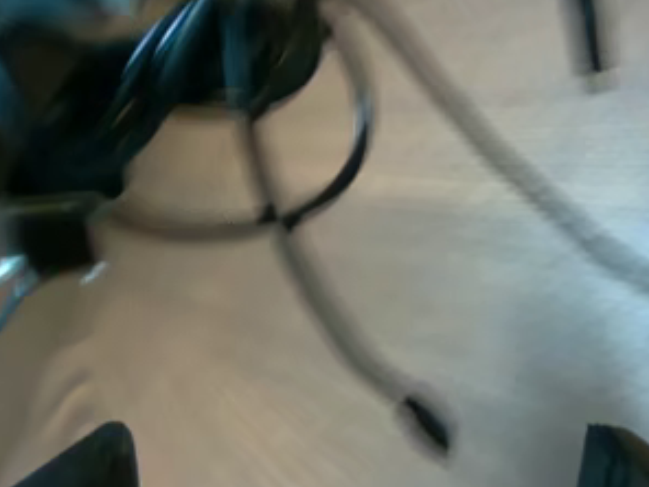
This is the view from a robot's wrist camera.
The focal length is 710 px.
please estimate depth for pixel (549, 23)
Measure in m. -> 0.299
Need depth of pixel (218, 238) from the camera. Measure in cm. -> 51.6
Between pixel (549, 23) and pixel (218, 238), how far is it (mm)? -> 292
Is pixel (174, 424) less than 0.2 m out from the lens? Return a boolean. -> False
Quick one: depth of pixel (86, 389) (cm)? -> 62.7
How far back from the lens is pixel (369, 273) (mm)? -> 340
